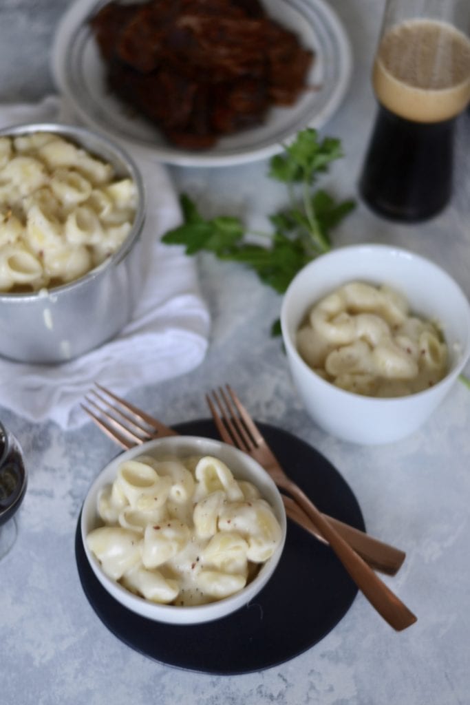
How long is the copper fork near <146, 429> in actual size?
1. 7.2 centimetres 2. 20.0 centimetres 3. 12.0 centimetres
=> 2
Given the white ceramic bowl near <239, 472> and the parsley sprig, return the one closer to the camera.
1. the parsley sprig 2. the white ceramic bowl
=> 2
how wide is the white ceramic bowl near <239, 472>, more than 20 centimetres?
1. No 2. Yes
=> 1
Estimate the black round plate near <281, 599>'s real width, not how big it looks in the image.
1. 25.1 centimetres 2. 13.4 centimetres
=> 2
